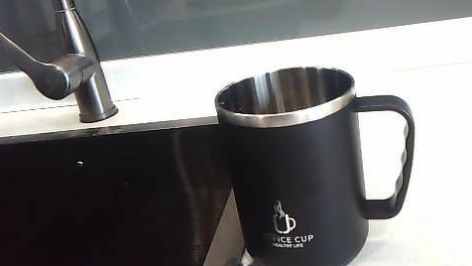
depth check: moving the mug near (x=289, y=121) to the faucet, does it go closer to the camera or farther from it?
farther
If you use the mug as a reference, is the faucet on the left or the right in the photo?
left
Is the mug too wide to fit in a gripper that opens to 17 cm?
no
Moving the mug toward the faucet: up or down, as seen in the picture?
up
